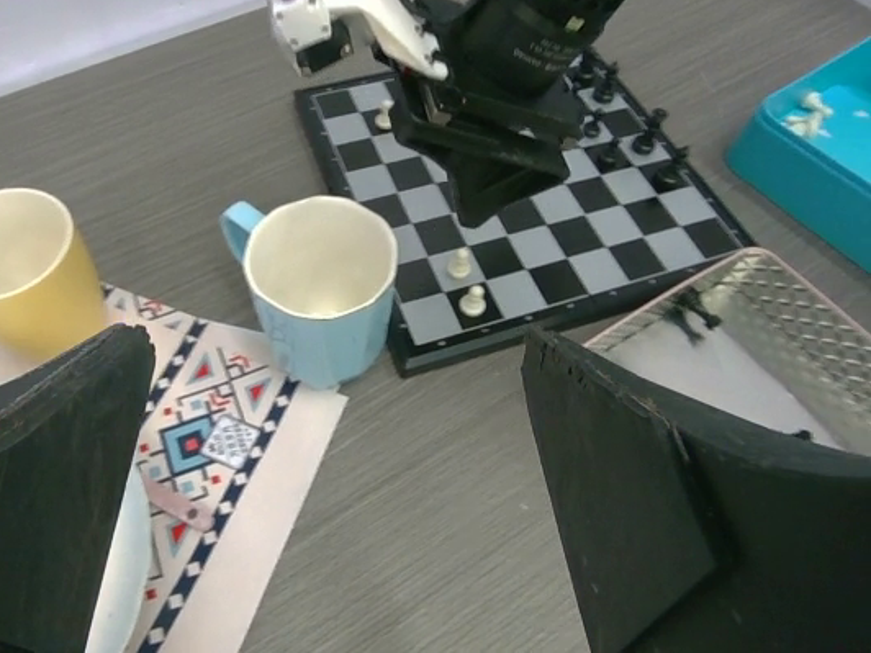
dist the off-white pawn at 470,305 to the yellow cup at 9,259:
30 centimeters
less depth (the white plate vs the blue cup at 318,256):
the white plate
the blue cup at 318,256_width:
8 centimeters
